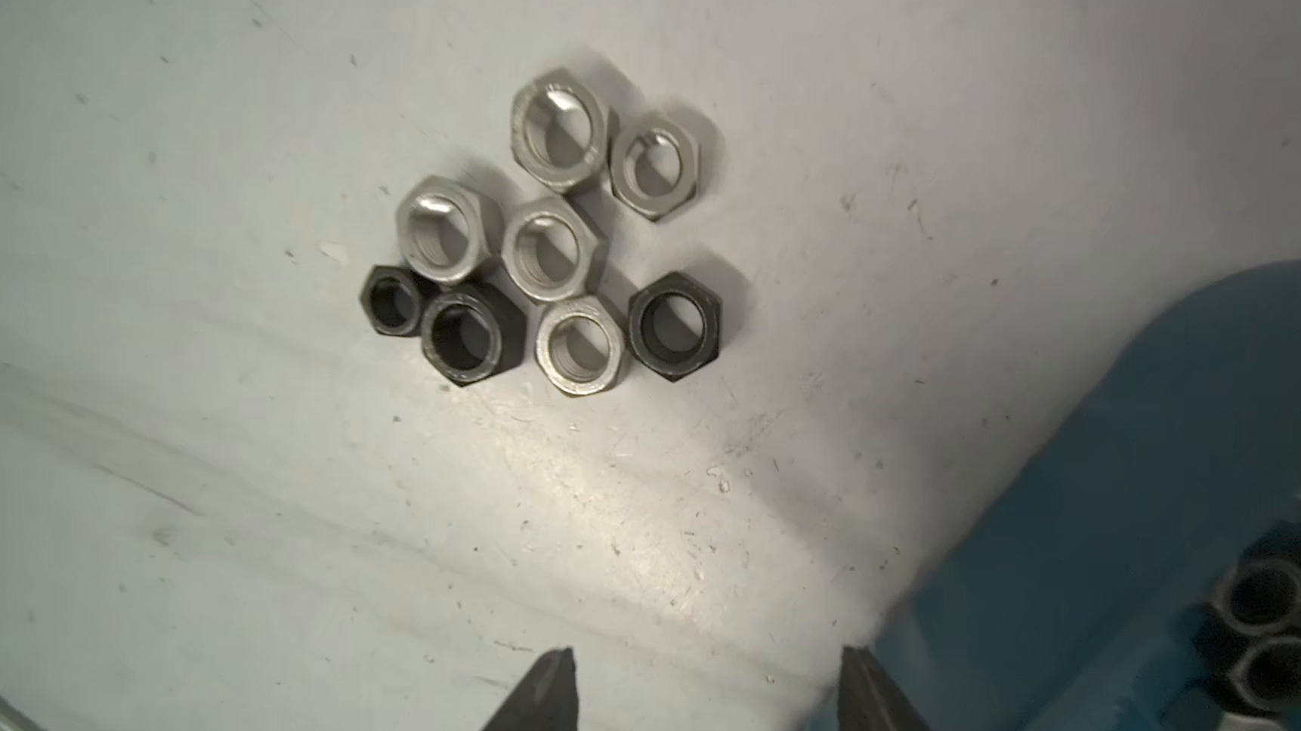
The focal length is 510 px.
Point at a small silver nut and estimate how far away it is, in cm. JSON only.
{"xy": [450, 220], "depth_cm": 13.7}
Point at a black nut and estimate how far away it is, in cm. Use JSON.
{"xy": [672, 362], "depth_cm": 12.6}
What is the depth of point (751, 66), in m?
0.124
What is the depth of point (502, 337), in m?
0.131
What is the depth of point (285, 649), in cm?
17.2
